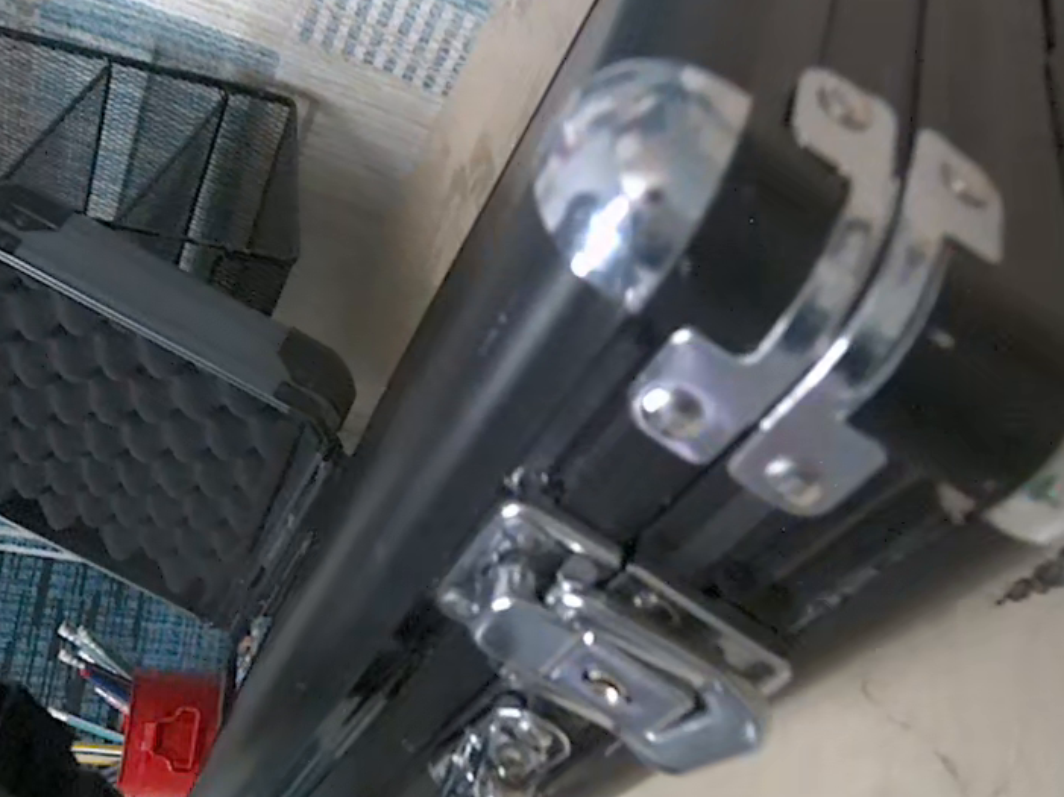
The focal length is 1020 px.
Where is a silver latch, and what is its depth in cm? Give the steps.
Pixel: (583, 627)
Edges: (461, 552), (758, 744)
Span in the image = sqrt((758 - 461)^2 + (744 - 552)^2) = 354 px
Actual span ≈ 5.0 cm
Depth = focal length * actual span / span in the image = 1020 * 5.0 / 354 = 14.4 cm
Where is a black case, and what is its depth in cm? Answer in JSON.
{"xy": [776, 375], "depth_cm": 10.4}
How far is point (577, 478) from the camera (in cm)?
13.1
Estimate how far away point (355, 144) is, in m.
0.723
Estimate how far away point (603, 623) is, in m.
0.138
